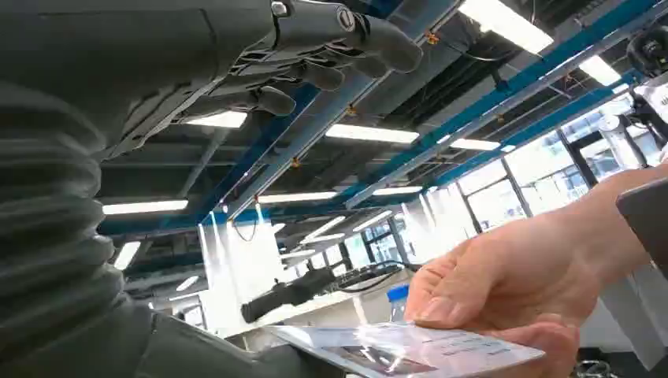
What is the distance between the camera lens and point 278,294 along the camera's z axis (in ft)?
2.27

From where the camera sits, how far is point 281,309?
2.214ft

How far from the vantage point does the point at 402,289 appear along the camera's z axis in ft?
1.38
